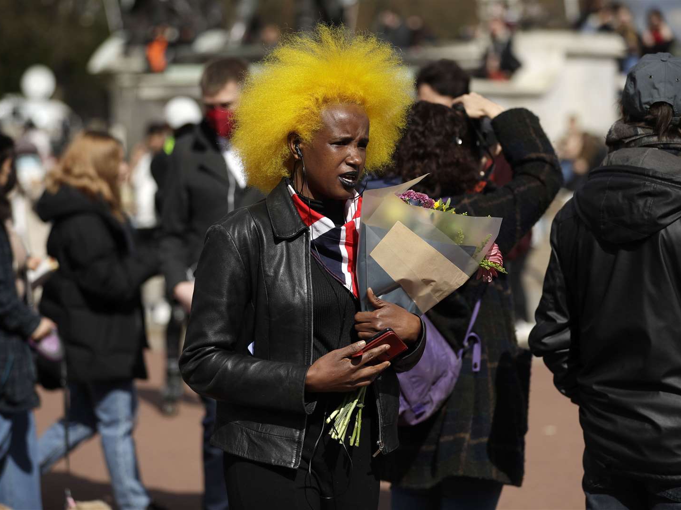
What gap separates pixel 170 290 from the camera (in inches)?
407

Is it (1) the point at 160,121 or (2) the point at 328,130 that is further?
(1) the point at 160,121

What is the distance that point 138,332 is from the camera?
10.8 metres

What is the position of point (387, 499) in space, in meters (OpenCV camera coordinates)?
(0.26, 1.35, 10.67)

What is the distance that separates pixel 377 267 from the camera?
5520 millimetres

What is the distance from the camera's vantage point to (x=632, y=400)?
5.91 meters

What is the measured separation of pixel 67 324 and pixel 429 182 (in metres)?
3.59

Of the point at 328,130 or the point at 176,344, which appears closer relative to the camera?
the point at 328,130

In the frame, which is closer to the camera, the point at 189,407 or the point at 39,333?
the point at 39,333

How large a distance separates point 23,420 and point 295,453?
4.96 m

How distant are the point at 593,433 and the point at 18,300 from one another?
14.0ft

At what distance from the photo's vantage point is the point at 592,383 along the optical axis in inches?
242

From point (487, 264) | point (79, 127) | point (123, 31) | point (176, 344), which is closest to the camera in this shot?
point (487, 264)

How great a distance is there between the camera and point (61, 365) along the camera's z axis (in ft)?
33.9

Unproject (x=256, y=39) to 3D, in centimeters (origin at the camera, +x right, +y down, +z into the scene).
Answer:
(-172, -439, 3936)

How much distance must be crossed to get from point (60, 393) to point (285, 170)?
478 inches

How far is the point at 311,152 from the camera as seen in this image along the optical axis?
589cm

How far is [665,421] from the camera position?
19.0 feet

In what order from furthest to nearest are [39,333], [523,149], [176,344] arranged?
[176,344] → [39,333] → [523,149]

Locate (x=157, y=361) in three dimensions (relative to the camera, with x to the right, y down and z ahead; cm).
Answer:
(-190, 111, 2006)

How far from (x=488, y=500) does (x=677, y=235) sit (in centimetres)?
200

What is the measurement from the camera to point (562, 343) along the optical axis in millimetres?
6385

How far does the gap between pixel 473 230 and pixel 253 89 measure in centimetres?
103
